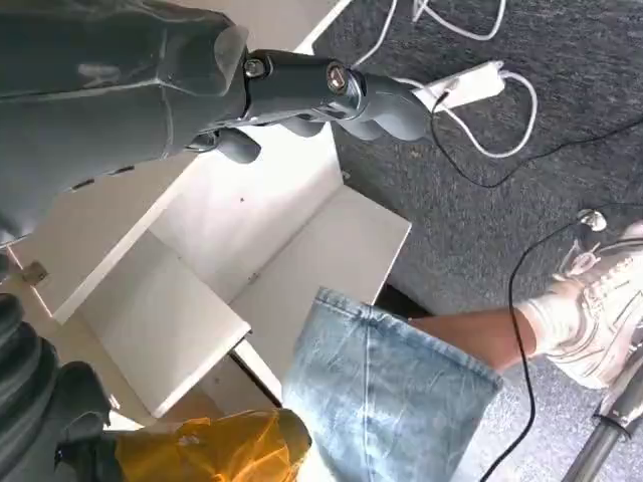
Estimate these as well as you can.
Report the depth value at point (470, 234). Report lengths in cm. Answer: 123.3 centimeters
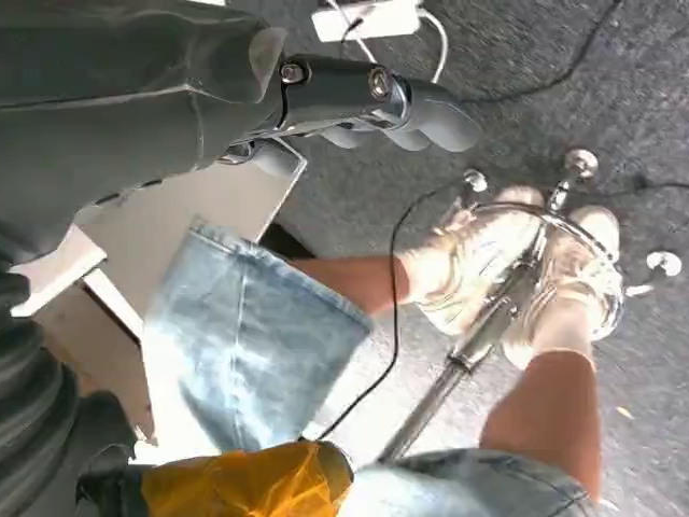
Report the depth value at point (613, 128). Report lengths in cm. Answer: 72.3 centimeters
